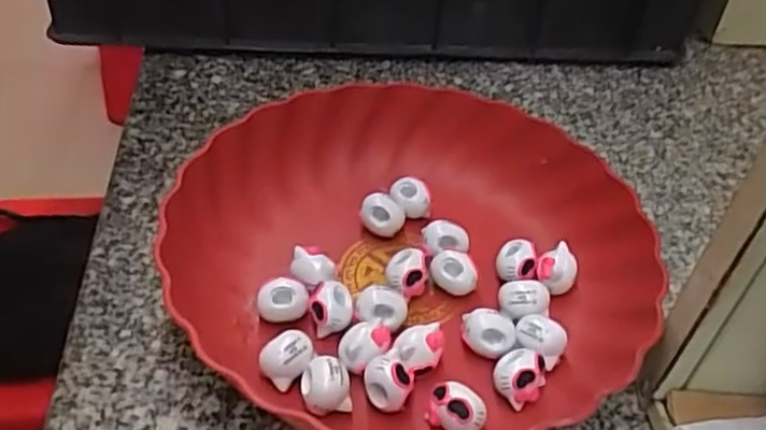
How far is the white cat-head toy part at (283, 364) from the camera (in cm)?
33.0
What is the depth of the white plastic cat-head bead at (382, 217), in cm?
40.2
